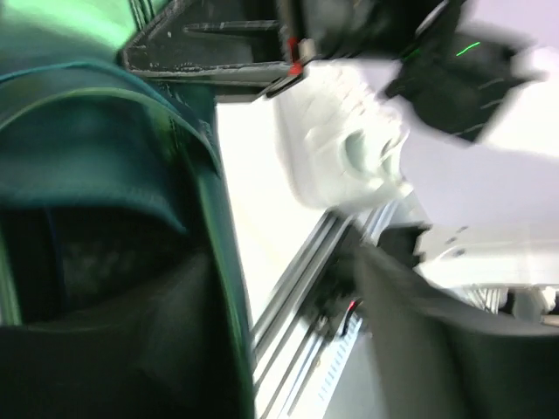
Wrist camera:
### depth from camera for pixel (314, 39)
18.5 cm or so.

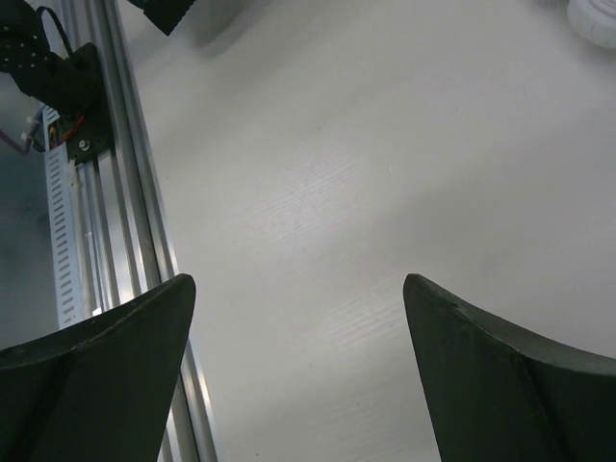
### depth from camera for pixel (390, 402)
28.7 cm or so.

